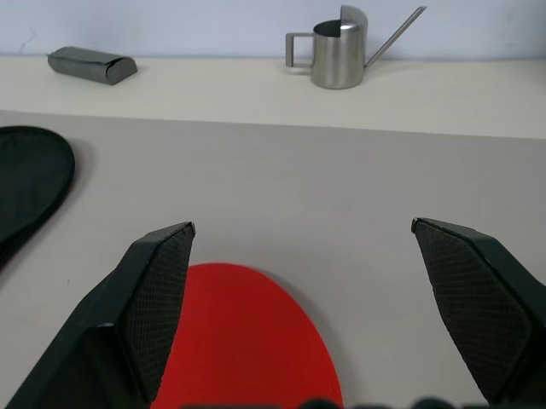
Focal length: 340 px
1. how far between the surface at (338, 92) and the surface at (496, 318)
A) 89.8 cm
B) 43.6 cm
B) 43.6 cm
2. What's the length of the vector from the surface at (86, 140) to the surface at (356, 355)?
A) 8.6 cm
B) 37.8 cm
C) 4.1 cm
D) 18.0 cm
B) 37.8 cm
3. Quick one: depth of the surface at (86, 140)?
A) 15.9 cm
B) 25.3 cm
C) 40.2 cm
C) 40.2 cm
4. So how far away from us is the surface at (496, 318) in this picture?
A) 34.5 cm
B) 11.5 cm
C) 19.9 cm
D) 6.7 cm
D) 6.7 cm
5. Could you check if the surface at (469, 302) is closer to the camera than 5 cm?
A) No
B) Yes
A) No
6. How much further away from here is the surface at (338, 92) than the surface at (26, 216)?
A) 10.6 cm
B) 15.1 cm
B) 15.1 cm
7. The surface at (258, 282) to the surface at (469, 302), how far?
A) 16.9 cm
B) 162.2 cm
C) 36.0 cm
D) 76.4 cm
A) 16.9 cm
